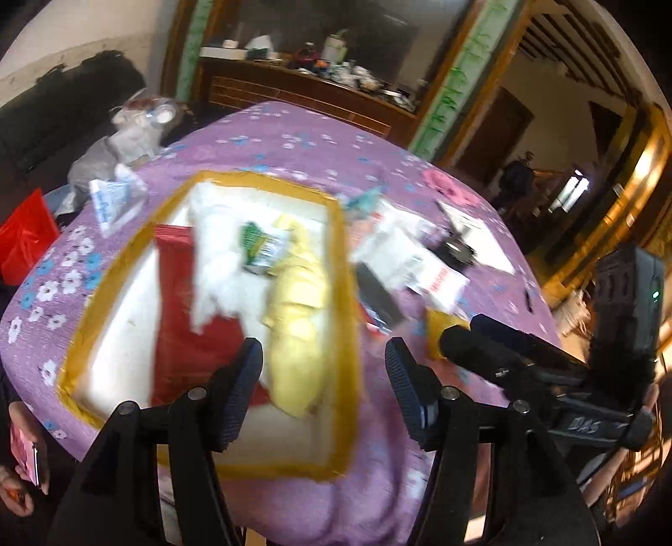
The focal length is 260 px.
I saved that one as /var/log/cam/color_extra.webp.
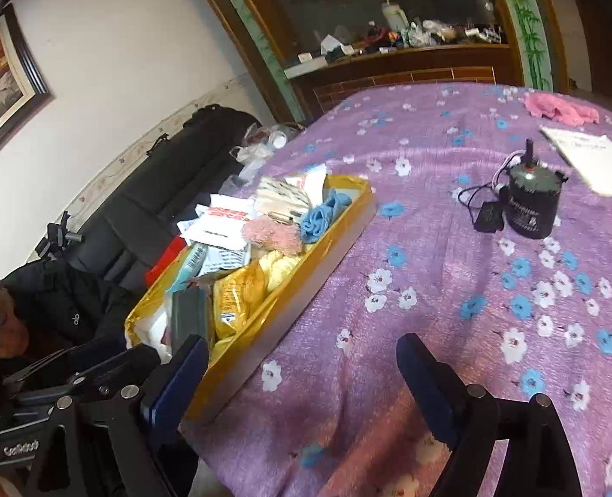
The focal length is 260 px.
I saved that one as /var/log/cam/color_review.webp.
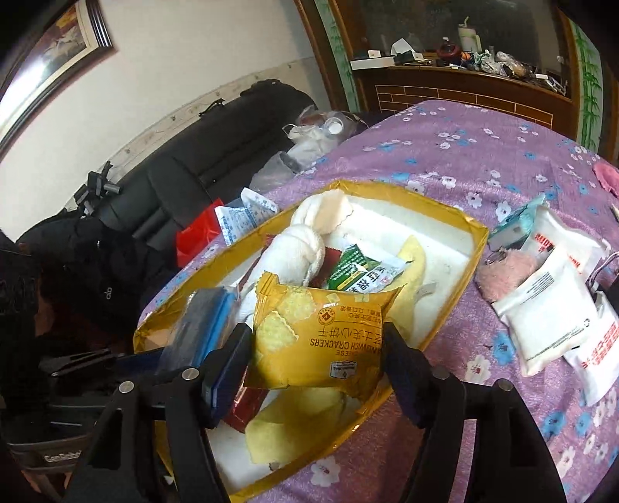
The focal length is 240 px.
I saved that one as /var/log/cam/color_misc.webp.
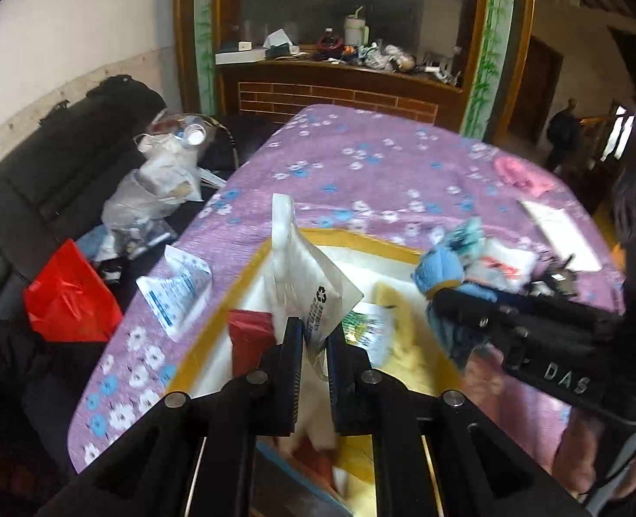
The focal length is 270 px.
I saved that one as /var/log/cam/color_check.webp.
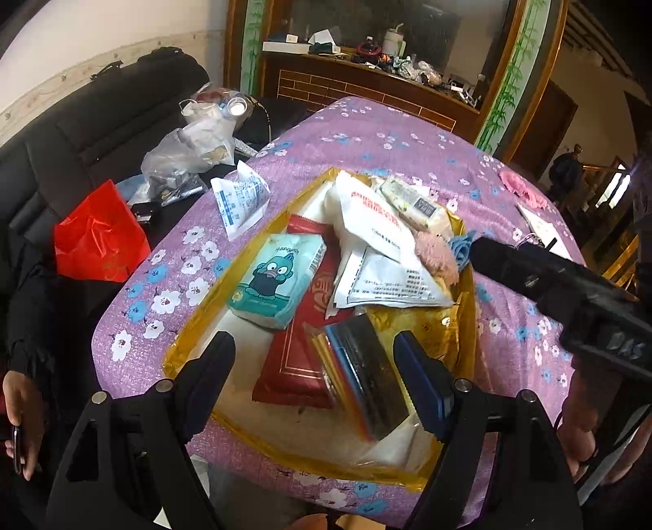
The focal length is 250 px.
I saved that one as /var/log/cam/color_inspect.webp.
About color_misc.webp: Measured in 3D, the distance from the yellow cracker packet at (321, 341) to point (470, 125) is 542 mm.
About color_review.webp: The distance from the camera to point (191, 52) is 1248 mm.
